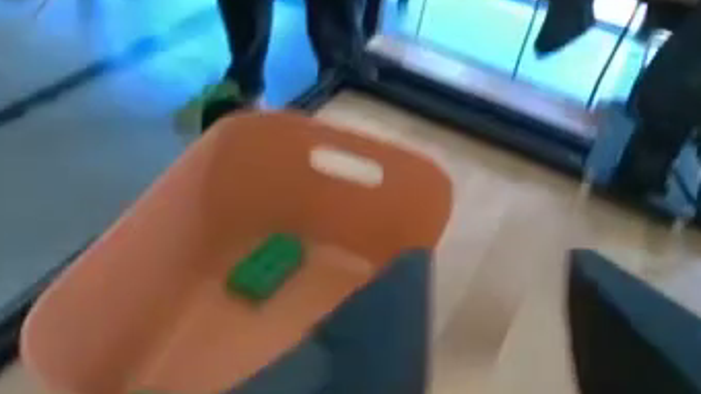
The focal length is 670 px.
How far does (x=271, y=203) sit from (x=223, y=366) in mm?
134

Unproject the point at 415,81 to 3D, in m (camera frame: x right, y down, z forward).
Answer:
(0.080, -0.139, 0.798)

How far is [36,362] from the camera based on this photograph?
0.35m

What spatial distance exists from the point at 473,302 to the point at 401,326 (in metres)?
0.49

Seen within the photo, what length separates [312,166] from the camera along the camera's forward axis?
1.742 ft

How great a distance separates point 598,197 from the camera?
68.8cm

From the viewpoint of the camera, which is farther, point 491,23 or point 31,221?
point 491,23

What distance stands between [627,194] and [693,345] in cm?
66.8

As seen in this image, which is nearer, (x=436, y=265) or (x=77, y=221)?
(x=436, y=265)

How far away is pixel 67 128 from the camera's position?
207.5cm

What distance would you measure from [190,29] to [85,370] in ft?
7.88

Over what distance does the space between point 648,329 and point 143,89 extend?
2.35m

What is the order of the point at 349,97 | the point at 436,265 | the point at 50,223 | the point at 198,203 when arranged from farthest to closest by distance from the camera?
1. the point at 50,223
2. the point at 349,97
3. the point at 436,265
4. the point at 198,203

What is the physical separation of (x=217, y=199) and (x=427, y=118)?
0.32m

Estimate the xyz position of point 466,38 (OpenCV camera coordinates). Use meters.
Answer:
(0.470, -0.636, 2.615)

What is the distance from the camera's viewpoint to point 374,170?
0.52 metres

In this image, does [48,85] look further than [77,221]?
Yes

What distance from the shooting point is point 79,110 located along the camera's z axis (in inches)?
84.49

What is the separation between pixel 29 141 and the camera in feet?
6.57

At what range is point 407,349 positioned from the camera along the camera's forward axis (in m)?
0.08

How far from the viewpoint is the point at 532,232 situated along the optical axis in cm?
63.2

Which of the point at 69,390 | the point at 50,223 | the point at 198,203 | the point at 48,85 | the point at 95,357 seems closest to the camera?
the point at 69,390

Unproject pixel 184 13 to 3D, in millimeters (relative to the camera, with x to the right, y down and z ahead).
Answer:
(-657, -740, 2755)
